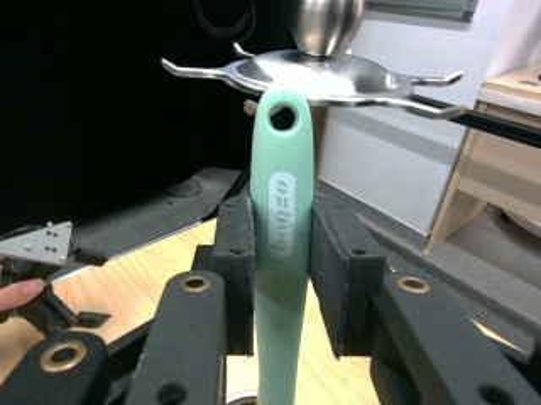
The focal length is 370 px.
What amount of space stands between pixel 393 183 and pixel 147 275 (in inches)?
51.84

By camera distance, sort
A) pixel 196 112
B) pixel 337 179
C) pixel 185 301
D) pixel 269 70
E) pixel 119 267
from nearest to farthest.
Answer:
pixel 185 301 → pixel 269 70 → pixel 119 267 → pixel 196 112 → pixel 337 179

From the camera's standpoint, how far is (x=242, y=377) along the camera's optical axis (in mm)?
456

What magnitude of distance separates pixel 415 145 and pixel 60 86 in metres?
1.360

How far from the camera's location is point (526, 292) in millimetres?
1468

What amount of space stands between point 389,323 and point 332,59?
0.403ft

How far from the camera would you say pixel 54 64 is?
1189 mm

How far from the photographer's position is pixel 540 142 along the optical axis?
3.138 ft

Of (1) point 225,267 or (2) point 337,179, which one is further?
(2) point 337,179

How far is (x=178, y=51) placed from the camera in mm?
1468

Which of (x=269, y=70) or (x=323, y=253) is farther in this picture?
(x=269, y=70)

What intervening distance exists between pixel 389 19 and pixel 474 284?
108.8cm

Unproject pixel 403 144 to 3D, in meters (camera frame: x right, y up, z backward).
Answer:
(0.550, 0.243, -1.562)

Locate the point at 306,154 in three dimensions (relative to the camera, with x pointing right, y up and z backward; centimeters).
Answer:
(0.9, 1.2, -9.5)

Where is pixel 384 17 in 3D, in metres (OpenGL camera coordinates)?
(0.443, 0.723, -1.453)

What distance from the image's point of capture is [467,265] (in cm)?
158.2

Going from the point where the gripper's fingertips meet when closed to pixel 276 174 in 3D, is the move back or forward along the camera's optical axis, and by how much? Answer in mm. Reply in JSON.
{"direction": "back", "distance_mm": 18}

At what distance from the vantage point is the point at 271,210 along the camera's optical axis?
0.323 feet

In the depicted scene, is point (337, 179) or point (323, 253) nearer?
point (323, 253)

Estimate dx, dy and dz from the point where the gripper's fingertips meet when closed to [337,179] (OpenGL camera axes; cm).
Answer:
(33.3, 12.2, -177.4)

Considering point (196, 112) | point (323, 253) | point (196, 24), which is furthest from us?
point (196, 112)

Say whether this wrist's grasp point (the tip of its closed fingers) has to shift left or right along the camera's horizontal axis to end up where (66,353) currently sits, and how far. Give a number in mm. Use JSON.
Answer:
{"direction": "left", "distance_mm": 34}

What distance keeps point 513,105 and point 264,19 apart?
96.4 cm

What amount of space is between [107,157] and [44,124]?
28.1 centimetres

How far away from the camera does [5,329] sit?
47.5 centimetres

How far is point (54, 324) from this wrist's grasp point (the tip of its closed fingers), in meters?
0.406

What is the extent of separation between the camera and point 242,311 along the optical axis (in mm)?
78
